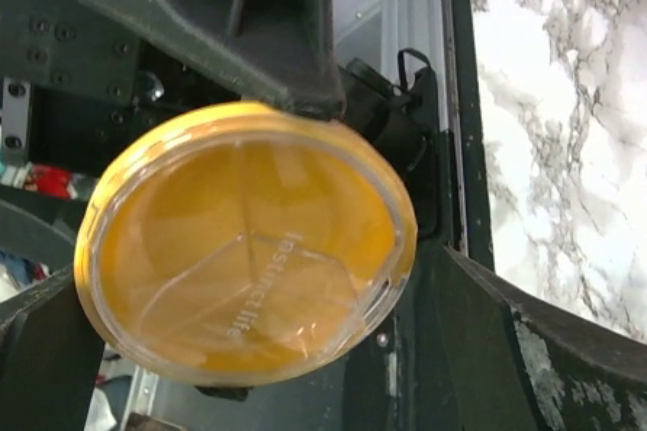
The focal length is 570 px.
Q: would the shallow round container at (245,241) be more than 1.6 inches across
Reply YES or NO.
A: YES.
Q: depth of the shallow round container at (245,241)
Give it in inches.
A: 5.2 inches.
